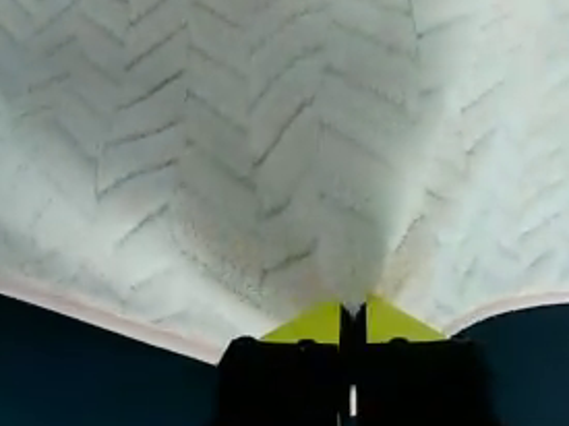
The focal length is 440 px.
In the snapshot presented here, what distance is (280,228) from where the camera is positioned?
176 mm

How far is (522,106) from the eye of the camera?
16.5 cm

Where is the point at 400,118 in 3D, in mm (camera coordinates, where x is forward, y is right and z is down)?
(167, 46, -38)

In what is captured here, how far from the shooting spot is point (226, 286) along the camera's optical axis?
182mm

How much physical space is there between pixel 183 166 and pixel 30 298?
0.355ft

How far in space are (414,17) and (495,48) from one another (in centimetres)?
3.9

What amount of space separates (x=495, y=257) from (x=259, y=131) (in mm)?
117

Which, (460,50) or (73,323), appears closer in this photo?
(460,50)

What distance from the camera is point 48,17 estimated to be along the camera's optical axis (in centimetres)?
16.1

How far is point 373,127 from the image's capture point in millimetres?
168

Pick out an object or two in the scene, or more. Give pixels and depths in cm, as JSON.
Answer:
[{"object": "towel", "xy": [288, 9], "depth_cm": 15.9}]

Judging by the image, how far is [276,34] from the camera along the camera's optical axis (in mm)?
161

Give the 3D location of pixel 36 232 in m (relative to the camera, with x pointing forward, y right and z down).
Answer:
(0.180, -0.117, 0.013)

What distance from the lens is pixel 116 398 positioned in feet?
0.65

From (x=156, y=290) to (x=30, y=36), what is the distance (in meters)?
0.13

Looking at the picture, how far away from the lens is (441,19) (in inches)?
6.23

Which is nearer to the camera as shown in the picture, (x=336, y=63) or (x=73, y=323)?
(x=336, y=63)
